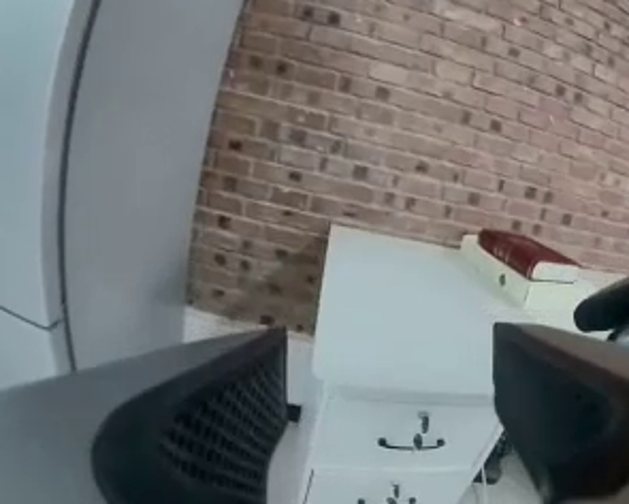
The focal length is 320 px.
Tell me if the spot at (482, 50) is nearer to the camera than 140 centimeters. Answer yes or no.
yes

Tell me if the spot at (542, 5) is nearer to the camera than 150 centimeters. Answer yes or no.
yes

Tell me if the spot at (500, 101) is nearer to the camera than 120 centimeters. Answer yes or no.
yes

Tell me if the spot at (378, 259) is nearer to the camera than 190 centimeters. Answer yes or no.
yes

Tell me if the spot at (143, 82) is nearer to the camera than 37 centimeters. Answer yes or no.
no

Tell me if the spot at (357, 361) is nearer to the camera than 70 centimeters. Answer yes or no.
yes

